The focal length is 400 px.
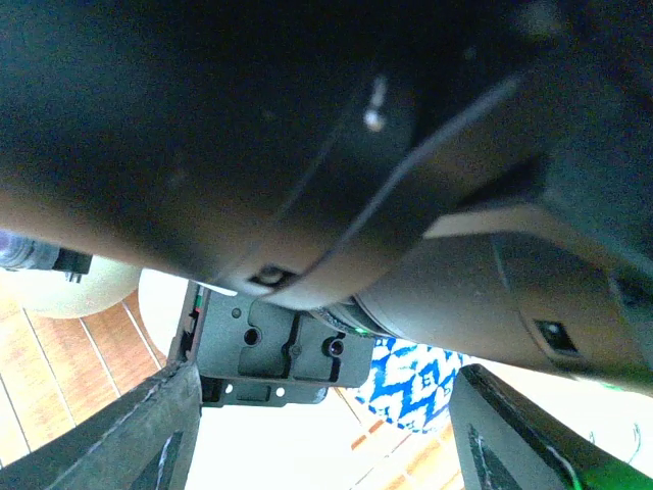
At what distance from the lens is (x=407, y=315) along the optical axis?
75 mm

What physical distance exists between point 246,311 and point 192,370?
42 millimetres

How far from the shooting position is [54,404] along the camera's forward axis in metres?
0.275

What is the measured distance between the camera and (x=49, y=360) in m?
0.288

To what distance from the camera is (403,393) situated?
19.9cm

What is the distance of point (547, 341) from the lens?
0.050 m

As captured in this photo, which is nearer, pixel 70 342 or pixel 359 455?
pixel 359 455

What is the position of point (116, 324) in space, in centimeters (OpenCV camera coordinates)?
(-15.8, 6.3, 30.3)

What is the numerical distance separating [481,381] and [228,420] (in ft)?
0.784

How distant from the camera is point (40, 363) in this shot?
28.7 cm

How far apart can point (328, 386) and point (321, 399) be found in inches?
1.04

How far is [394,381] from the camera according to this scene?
0.648 ft

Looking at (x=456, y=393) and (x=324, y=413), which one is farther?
(x=324, y=413)

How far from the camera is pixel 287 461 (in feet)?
0.868

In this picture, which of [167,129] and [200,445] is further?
[200,445]

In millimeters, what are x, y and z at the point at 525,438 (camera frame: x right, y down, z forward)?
(31, 30, 60)

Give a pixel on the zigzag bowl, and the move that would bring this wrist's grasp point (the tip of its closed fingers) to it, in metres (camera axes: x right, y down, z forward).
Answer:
(417, 383), offset (0.047, 0.037, 0.105)

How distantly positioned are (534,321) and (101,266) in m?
0.291
